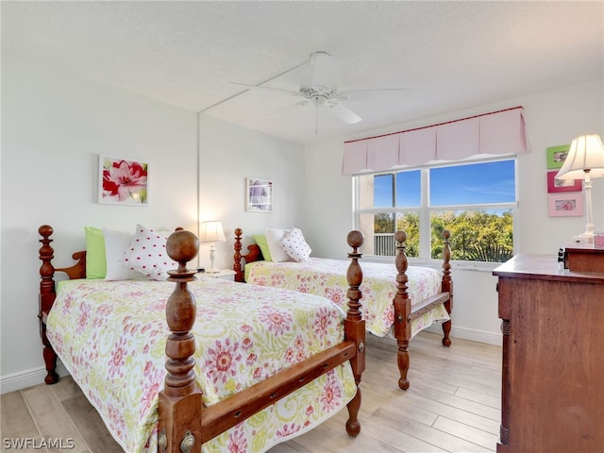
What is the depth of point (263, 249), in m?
3.955
